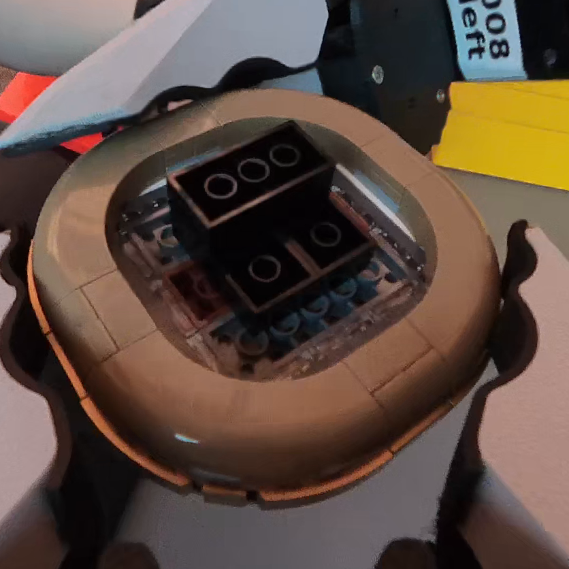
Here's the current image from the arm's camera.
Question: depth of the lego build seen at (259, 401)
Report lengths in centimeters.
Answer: 9.6 centimeters

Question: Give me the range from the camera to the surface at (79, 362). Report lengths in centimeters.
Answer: 10.3 centimeters

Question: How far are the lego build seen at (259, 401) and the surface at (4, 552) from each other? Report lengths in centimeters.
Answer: 4.4 centimeters

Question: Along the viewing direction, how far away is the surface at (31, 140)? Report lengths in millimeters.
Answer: 113 millimeters

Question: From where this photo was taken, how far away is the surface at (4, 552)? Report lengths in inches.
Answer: 2.5 inches

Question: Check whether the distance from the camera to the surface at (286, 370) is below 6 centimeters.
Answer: no

